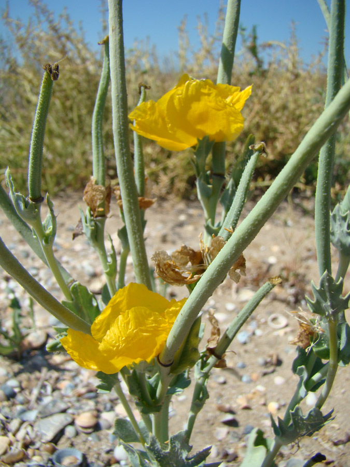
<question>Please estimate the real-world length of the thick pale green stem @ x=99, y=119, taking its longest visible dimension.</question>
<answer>around 8.0 centimetres</answer>
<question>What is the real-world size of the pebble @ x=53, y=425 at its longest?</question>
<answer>It's 2.7 centimetres long.</answer>
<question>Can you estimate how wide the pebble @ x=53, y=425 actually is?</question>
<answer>Roughly 1.5 centimetres.</answer>
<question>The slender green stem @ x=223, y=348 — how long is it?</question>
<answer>Around 9.4 centimetres long.</answer>
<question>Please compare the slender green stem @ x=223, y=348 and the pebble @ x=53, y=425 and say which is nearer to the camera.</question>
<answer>The slender green stem is nearer.</answer>
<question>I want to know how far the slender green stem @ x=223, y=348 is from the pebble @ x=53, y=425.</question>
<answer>My estimate is 18.3 centimetres.</answer>
